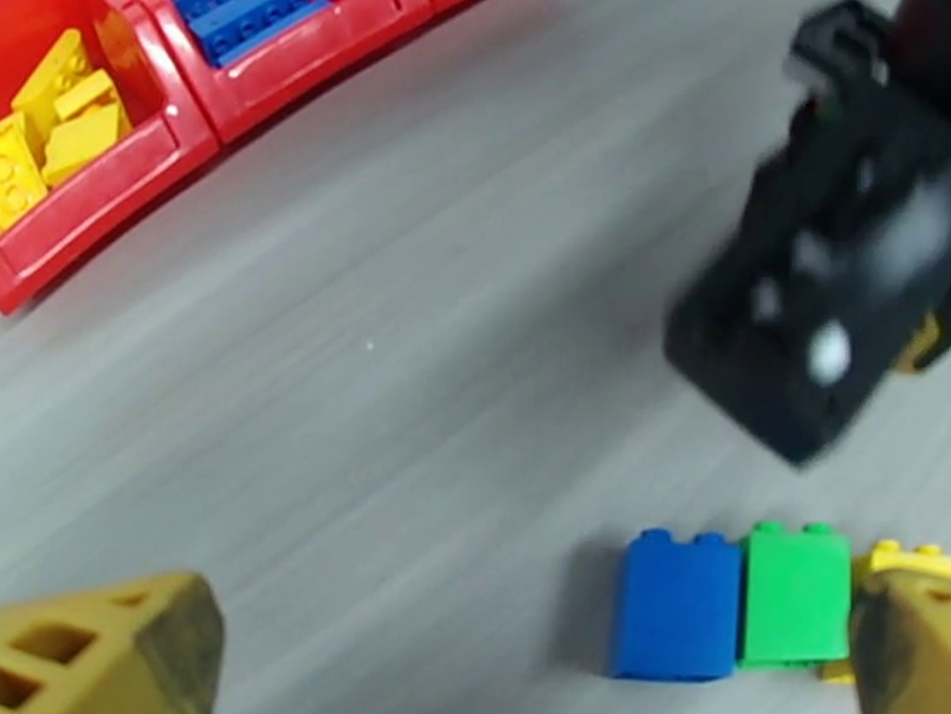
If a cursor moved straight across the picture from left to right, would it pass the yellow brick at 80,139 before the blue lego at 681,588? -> Yes
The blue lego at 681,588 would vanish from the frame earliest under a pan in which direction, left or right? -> Left
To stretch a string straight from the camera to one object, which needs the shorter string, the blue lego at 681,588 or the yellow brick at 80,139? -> The blue lego
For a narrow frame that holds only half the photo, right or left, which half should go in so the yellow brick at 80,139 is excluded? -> Right
